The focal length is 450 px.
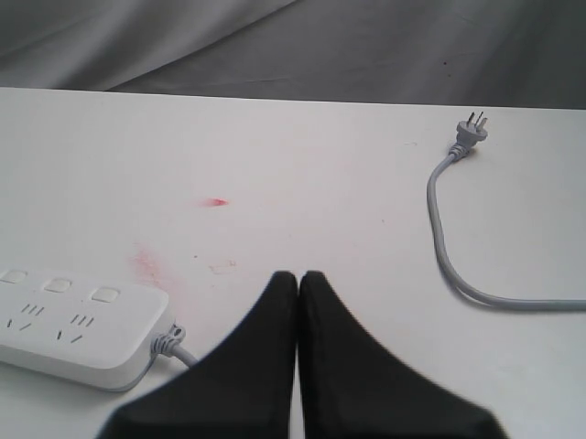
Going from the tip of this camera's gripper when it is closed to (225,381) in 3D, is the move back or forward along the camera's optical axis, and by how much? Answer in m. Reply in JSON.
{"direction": "back", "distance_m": 0.055}

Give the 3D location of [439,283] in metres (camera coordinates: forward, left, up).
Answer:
(0.370, -0.120, -0.067)

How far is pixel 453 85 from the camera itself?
1.190 m

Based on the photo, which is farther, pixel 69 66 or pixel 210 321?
pixel 69 66

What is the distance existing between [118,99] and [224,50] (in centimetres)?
55.5

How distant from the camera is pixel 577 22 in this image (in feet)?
3.437

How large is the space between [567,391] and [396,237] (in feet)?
0.578

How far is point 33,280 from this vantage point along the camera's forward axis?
346mm

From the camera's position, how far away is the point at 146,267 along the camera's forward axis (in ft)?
1.304

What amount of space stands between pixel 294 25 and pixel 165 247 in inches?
35.68

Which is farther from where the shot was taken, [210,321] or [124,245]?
[124,245]

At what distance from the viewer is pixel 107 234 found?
441 millimetres

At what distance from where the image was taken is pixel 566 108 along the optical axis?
115.3cm

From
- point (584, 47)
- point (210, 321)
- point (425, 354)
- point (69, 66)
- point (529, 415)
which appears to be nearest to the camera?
point (529, 415)

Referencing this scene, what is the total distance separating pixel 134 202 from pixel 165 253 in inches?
4.09

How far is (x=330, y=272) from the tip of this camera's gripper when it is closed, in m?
0.268

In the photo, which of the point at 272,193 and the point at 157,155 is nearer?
the point at 272,193

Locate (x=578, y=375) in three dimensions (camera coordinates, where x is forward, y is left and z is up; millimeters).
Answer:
(297, -187, -114)

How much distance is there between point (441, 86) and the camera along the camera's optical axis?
3.934 ft

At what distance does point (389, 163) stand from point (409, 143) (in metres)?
0.059

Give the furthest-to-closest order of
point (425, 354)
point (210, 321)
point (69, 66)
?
point (69, 66) > point (210, 321) > point (425, 354)

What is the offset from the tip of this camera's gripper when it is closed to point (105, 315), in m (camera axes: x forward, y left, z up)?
(0.193, 0.130, -0.045)

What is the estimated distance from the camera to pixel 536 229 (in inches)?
16.63

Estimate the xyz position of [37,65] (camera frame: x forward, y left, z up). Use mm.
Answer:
(1343, 752, 399)

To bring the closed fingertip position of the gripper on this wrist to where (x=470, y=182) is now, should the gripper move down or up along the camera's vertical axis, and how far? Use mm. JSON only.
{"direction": "up", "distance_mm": 53}

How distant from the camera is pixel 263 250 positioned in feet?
1.351

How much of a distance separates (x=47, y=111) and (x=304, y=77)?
0.706 metres
